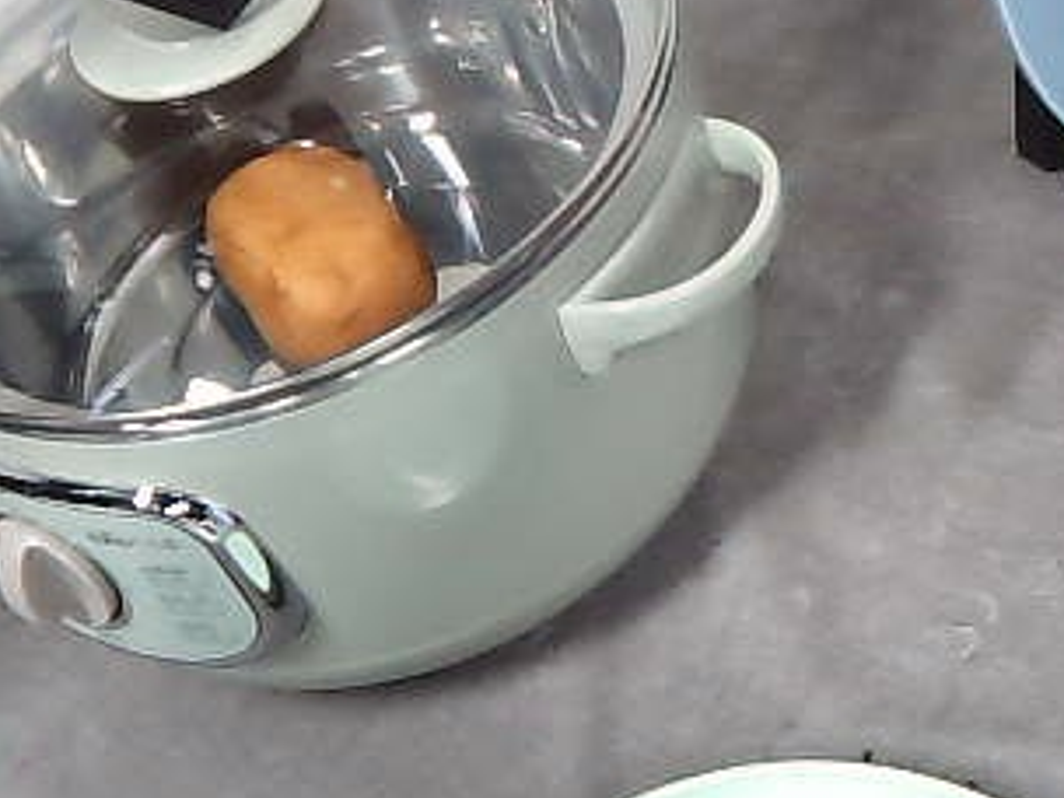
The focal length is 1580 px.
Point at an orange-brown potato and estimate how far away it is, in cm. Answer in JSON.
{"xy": [316, 253], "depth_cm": 45.3}
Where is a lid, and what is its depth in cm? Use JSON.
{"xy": [488, 47], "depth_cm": 50.9}
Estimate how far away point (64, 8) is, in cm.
49.2
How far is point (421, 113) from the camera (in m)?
0.532
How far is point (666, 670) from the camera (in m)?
0.459
